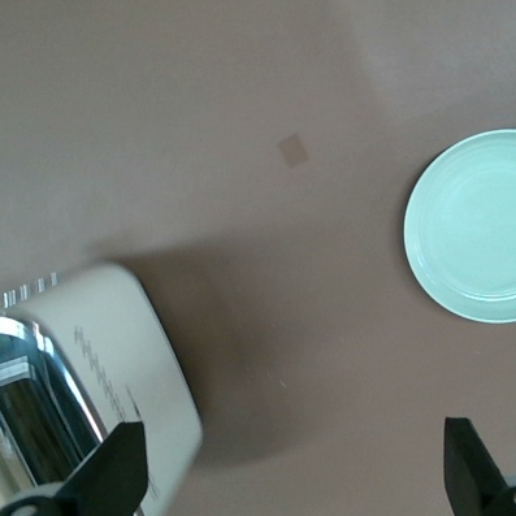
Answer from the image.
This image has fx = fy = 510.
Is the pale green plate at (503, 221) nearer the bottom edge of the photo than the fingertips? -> No.
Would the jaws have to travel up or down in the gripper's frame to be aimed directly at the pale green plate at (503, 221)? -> Up.
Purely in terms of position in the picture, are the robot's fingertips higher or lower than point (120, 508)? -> Higher.
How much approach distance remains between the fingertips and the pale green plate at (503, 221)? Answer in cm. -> 36.6 cm.
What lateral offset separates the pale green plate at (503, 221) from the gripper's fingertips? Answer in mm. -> Right 190 mm.
